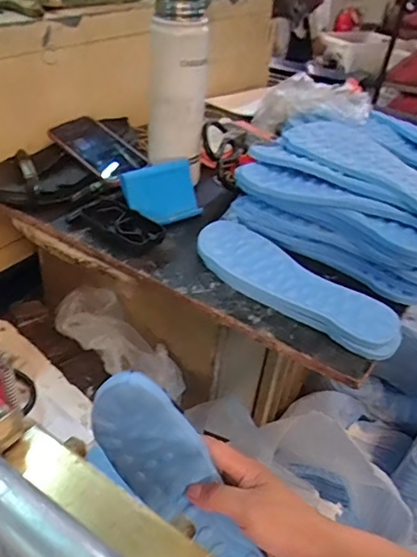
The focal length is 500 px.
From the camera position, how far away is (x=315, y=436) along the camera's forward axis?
36.46 inches

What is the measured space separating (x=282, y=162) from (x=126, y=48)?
0.319 meters

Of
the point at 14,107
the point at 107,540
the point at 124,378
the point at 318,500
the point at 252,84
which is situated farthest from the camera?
the point at 252,84

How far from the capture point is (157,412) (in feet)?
1.169

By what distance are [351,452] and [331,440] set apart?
0.127 feet

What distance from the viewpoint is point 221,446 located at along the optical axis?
15.33 inches

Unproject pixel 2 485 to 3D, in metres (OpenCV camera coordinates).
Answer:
(-0.110, 0.111, 0.253)

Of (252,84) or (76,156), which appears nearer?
(76,156)

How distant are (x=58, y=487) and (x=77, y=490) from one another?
1.4cm

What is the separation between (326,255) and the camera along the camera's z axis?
1.981ft

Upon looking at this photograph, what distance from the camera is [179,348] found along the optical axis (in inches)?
29.30

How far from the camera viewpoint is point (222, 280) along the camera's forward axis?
57.0cm

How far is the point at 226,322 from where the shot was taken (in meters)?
0.528

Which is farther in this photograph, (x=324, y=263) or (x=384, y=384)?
(x=384, y=384)

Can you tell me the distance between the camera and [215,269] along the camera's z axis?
1.881 feet

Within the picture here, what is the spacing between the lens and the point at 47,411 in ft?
1.952

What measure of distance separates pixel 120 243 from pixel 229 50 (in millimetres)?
751

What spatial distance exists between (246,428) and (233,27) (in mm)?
857

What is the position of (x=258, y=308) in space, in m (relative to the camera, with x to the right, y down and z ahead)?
(0.053, 0.033, 0.539)

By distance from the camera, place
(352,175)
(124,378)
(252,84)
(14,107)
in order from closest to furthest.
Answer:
(124,378) → (352,175) → (14,107) → (252,84)

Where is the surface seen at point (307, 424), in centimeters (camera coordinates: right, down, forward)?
(18.6, 27.5, 92.8)

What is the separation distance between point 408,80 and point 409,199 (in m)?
2.137
